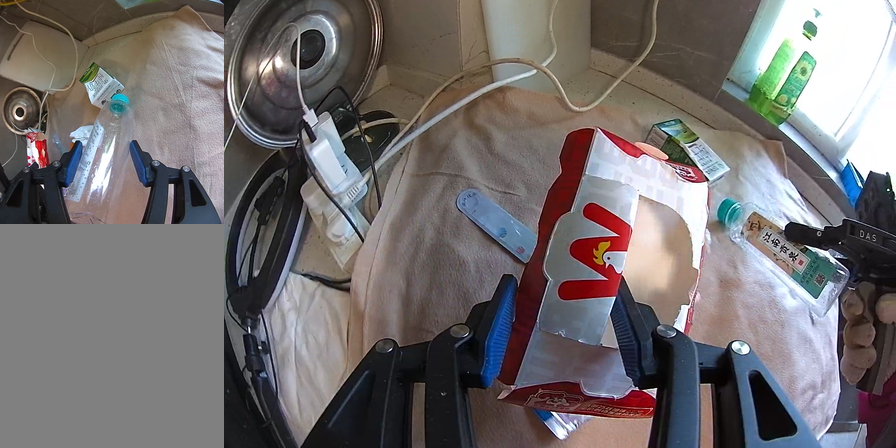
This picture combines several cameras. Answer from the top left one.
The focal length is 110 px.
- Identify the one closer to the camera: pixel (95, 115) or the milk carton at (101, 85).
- the milk carton at (101, 85)
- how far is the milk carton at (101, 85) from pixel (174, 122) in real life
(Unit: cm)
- around 14.3 cm
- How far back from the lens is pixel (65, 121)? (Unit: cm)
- around 33.8 cm
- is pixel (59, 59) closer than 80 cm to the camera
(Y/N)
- Y
